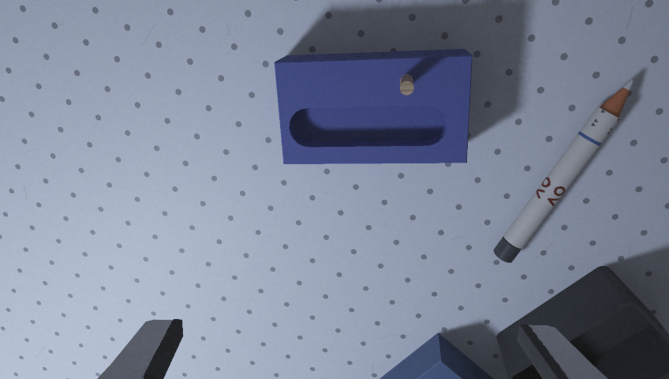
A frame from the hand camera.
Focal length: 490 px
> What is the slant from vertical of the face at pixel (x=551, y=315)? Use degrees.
0 degrees.
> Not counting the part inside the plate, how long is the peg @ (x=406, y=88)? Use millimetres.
23 millimeters.
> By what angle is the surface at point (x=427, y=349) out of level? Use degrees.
90 degrees.
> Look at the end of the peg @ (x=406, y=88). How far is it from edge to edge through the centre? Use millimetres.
7 millimeters.
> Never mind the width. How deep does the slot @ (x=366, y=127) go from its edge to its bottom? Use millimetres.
11 millimeters.
